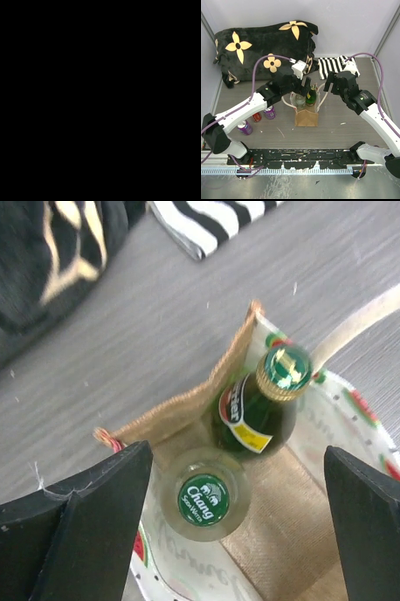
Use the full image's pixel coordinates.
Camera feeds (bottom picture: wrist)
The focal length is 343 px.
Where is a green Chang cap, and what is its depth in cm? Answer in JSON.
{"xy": [203, 500], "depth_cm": 17.2}
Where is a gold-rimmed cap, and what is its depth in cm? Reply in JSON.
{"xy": [287, 370], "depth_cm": 17.0}
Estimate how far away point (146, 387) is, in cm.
35.5
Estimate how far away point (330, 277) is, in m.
0.40
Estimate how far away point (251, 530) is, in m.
0.33
